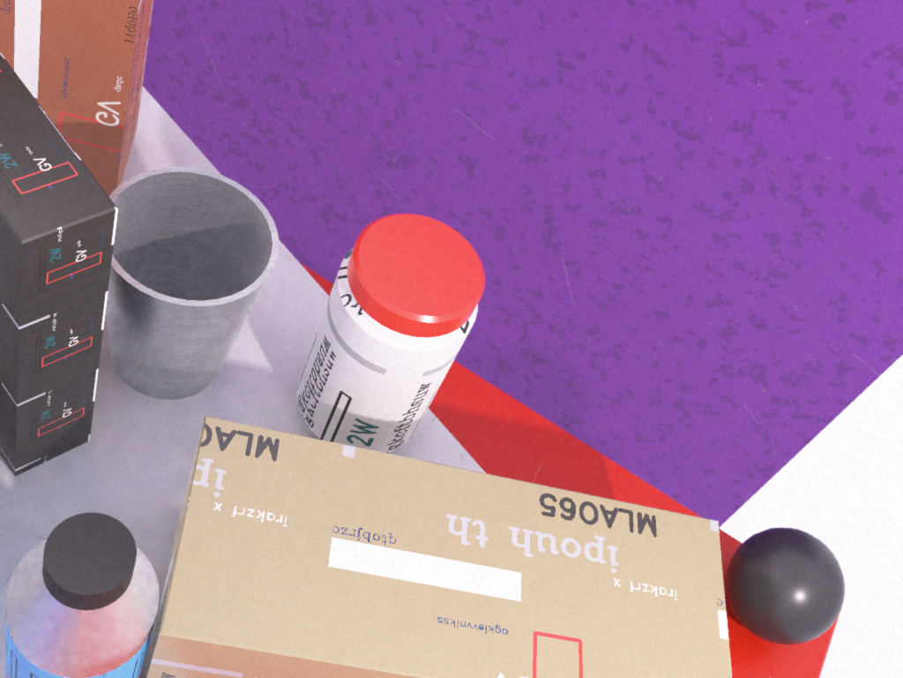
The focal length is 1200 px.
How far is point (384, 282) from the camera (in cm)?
50.6
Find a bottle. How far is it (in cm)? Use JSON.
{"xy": [81, 604], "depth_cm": 40.0}
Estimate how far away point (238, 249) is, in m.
0.56
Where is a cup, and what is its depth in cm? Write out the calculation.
Position in the image: (187, 259)
Edge pixels: (188, 395), (196, 169)
Size in pixels = sqrt((196 - 188)**2 + (395 - 169)**2) = 226 px
Real size ~ 11.0 cm
Distance = focal length * real size / size in pixels = 1200 * 11.0 / 226 = 58.4 cm
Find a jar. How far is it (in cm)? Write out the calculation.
Position in the image: (390, 332)
Edge pixels: (324, 309), (454, 357)
Size in pixels = sqrt((454 - 324)**2 + (357 - 309)**2) = 139 px
Real size ~ 6.2 cm
Distance = focal length * real size / size in pixels = 1200 * 6.2 / 139 = 53.5 cm
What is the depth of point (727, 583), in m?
0.59
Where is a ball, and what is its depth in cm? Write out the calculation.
Position in the image: (785, 585)
Edge pixels: (742, 542), (828, 629)
Size in pixels = sqrt((828 - 742)**2 + (629 - 542)**2) = 122 px
Real size ~ 5.6 cm
Distance = focal length * real size / size in pixels = 1200 * 5.6 / 122 = 55.1 cm
